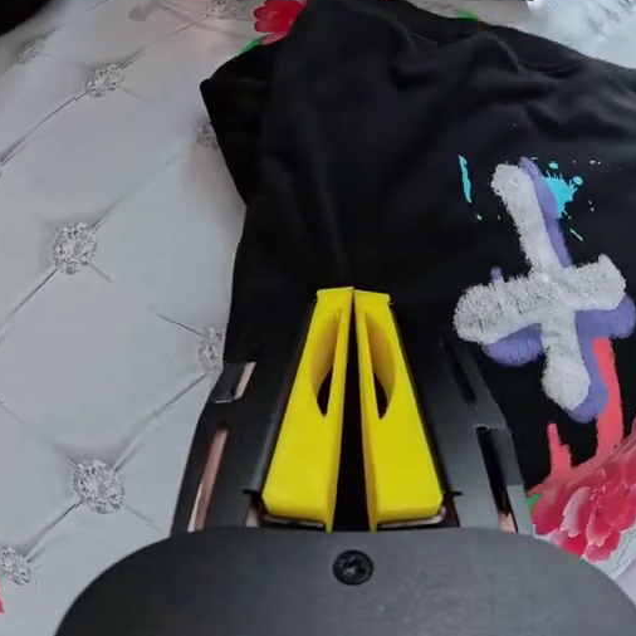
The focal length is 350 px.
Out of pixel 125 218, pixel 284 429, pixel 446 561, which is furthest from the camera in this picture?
pixel 125 218

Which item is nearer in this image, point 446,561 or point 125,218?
point 446,561

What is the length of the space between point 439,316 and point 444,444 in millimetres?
88

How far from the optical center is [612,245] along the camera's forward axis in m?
0.140

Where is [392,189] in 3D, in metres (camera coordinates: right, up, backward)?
(0.036, 0.062, -0.161)

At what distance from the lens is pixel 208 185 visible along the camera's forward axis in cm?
18.3

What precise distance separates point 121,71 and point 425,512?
11.50 inches

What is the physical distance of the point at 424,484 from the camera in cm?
6.5

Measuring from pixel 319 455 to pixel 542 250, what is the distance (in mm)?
144

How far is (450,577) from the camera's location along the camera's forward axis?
4.5 centimetres

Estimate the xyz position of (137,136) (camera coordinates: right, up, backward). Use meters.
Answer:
(-0.113, 0.107, -0.184)

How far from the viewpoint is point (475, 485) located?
6.3 cm

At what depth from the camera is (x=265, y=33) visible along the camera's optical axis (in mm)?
203

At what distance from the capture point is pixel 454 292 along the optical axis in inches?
5.91

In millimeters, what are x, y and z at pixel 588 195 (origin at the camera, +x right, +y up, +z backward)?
(146, 66, -148)

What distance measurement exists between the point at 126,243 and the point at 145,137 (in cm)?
6.8

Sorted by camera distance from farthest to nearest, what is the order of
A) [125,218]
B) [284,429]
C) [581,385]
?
[125,218], [581,385], [284,429]

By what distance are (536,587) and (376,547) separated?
2.8 cm

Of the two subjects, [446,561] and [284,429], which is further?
[284,429]

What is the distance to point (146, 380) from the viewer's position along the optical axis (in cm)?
16.8

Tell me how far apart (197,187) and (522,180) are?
0.576 feet

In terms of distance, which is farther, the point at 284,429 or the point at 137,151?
the point at 137,151

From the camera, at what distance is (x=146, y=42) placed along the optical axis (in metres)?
0.195
